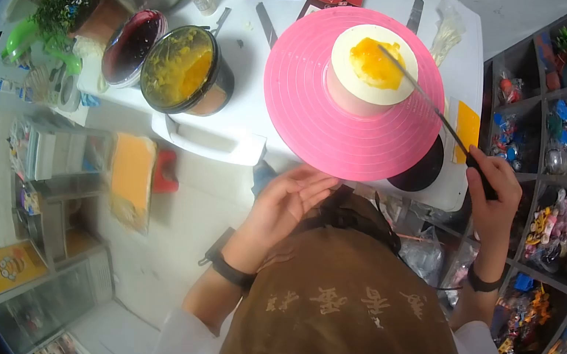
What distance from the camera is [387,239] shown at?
1.138ft

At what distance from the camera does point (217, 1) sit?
457 millimetres

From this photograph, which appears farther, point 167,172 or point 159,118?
point 167,172

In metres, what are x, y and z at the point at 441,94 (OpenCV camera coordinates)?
(0.263, -0.136, 0.292)

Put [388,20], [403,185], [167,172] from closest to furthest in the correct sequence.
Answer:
[388,20] < [403,185] < [167,172]

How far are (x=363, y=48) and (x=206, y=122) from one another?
379 mm

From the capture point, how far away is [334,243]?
29.6cm

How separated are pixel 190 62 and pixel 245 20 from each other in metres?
0.232

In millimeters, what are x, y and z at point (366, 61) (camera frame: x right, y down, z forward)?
(99, -139, 234)

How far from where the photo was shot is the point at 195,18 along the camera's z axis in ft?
1.536

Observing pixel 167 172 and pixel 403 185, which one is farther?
pixel 167 172

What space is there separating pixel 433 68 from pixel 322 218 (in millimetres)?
328

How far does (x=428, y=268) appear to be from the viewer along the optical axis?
832 mm

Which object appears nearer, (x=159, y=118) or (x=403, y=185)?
(x=403, y=185)

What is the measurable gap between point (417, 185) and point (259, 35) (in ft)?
1.605

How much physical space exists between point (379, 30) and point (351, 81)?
0.292ft

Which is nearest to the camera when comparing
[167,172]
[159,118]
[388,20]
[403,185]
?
[388,20]

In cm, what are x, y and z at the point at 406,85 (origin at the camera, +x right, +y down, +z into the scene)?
(15.1, -11.2, 23.3)

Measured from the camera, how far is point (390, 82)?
23.3 cm

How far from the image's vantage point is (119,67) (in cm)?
42.7

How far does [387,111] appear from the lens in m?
0.305

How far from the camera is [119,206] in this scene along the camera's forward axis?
1204mm

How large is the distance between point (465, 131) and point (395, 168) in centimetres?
29.4
